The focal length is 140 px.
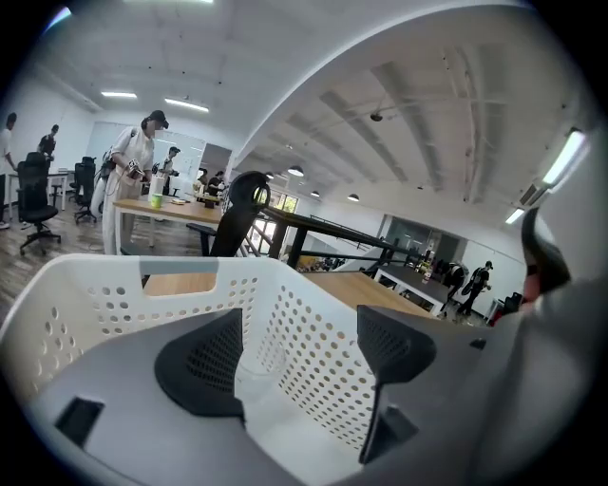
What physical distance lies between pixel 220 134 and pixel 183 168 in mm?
1689

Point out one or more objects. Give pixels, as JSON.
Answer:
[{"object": "clear cup", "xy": [255, 372]}]

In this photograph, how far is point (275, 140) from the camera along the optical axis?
531.2 cm

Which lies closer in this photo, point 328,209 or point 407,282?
point 407,282

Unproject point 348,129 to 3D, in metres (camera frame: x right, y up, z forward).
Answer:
(1.348, 3.255, 3.492)

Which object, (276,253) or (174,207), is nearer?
(276,253)

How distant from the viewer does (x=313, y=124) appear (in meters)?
3.827

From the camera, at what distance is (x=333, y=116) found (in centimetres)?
312.3

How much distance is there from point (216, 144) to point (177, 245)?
387.0 cm

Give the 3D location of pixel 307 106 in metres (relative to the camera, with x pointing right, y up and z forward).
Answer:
(0.133, 3.566, 3.001)

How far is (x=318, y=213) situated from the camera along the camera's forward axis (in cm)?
775.8

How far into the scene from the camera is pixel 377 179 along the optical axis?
620.8 centimetres

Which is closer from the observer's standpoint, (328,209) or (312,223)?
(312,223)

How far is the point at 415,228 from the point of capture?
5.454m

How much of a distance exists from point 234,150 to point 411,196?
7251 millimetres

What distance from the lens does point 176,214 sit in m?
1.005

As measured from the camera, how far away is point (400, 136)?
2896 millimetres

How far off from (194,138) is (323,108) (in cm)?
413.4
